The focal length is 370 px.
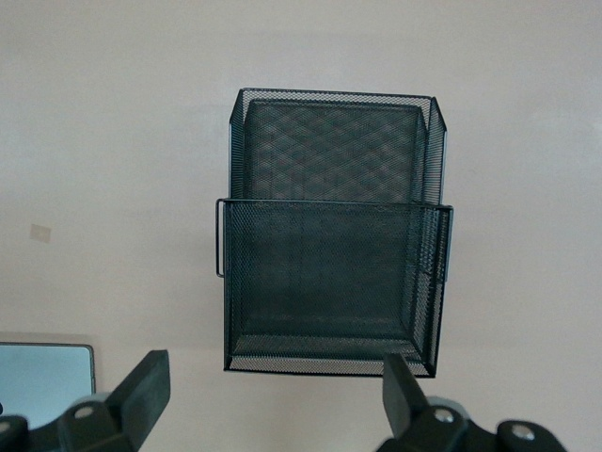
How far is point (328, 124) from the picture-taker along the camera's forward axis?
522 millimetres

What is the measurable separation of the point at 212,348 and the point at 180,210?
223 millimetres

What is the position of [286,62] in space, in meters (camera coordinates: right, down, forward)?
(-0.024, -0.234, 0.515)

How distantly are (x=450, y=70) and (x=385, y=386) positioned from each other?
503mm

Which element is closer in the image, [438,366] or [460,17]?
[460,17]

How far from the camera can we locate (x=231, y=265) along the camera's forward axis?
41.5cm

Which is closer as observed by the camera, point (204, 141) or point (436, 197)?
point (436, 197)

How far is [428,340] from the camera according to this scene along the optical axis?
0.43 m

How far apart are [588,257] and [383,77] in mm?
416

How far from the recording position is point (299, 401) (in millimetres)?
584

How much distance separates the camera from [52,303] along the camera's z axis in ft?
1.85

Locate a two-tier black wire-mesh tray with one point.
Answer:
[329,212]

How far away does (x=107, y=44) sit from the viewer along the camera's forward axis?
1.676 ft

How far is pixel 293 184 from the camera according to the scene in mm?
534

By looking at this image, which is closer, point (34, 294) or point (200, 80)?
point (200, 80)

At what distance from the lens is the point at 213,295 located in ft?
1.84

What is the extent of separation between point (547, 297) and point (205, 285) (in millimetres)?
532

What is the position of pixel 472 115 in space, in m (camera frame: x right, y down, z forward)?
(0.245, -0.163, 0.524)
